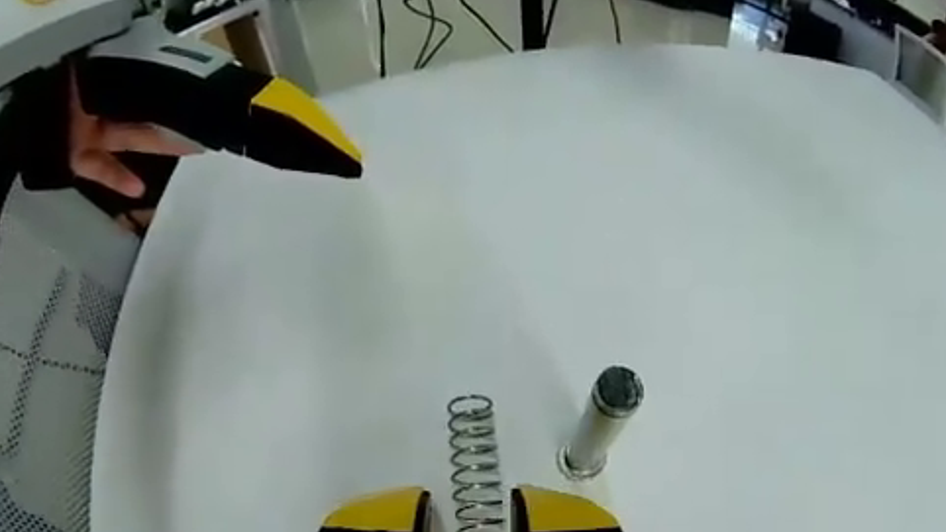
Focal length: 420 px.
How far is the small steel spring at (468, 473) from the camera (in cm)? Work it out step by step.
True size ≈ 1.7 cm
Endpoints: (449, 476), (500, 470)
Apparent size = √((500 − 449)² + (476 − 470)²) = 51 px
Distance = focal length × true size ÷ apparent size = 420 × 1.7 ÷ 51 = 14.0 cm
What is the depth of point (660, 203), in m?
0.20
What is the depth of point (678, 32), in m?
2.65
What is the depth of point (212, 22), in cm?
118.1
